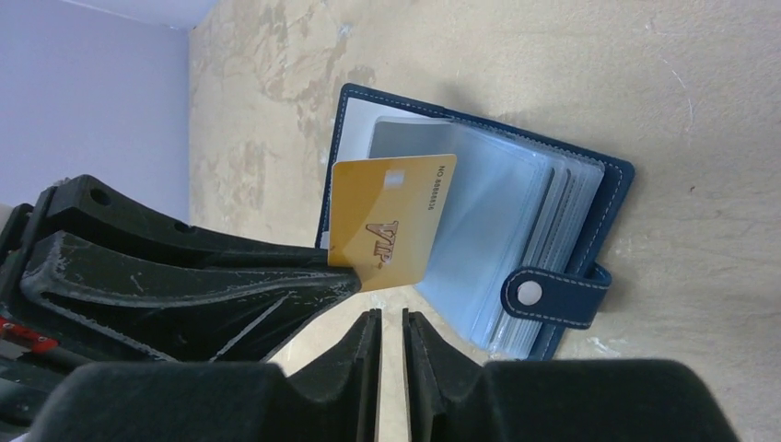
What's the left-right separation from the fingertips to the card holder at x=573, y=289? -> 6.8cm to the right
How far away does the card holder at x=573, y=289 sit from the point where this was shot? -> 14.9cm
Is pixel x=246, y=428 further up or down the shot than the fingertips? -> down
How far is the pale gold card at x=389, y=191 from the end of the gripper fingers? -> 5.7cm
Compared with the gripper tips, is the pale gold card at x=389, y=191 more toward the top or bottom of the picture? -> top
